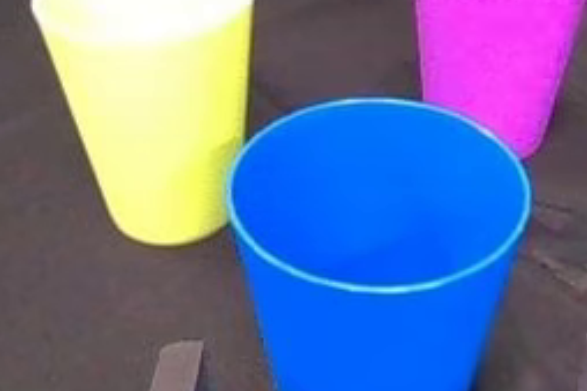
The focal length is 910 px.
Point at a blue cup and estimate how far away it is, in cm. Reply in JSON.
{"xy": [377, 209], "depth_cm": 23.2}
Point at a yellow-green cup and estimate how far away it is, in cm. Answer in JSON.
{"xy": [151, 1], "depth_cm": 28.9}
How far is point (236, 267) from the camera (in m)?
0.287
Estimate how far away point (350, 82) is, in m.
0.372
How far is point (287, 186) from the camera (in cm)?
21.6
